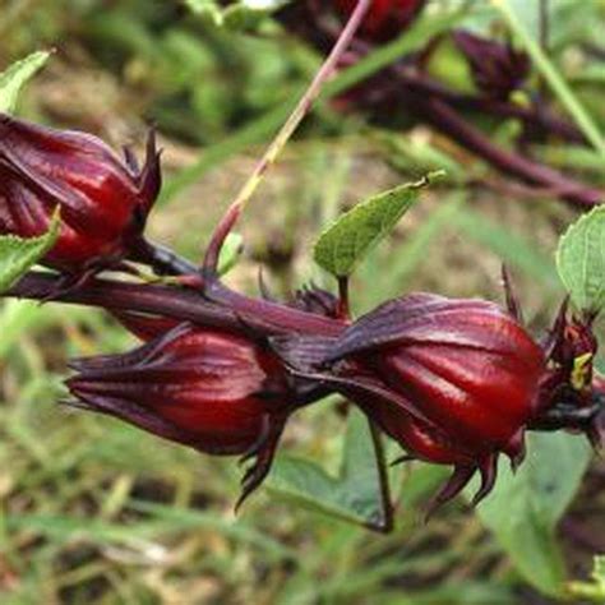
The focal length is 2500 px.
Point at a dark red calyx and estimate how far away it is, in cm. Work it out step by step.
Position in the image: (194, 391)
Opposite edges: (72, 365), (291, 411)
Span in the image = sqrt((291 - 72)^2 + (411 - 365)^2) = 224 px
Physical span: about 4.3 cm
Depth = focal length * physical span / span in the image = 2500 * 4.3 / 224 = 48.0 cm
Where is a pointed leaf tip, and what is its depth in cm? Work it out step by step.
Position in the image: (365, 226)
Opposite edges: (319, 264), (442, 170)
Span in the image = sqrt((442 - 319)^2 + (264 - 170)^2) = 155 px
Physical span: about 3.0 cm
Depth = focal length * physical span / span in the image = 2500 * 3.0 / 155 = 48.4 cm
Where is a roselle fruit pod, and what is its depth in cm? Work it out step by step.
Position in the image: (435, 380)
Opposite edges: (272, 340), (532, 414)
Span in the image = sqrt((532 - 272)^2 + (414 - 340)^2) = 270 px
Physical span: about 5.0 cm
Depth = focal length * physical span / span in the image = 2500 * 5.0 / 270 = 46.3 cm
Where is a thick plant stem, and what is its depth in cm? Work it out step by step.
Position in the image: (179, 305)
Opposite edges: (0, 295), (345, 326)
Span in the image = sqrt((345 - 0)^2 + (326 - 295)^2) = 346 px
Physical span: about 6.6 cm
Depth = focal length * physical span / span in the image = 2500 * 6.6 / 346 = 47.7 cm
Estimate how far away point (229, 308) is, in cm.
48.0
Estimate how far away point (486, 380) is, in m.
0.457
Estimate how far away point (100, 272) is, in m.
0.475
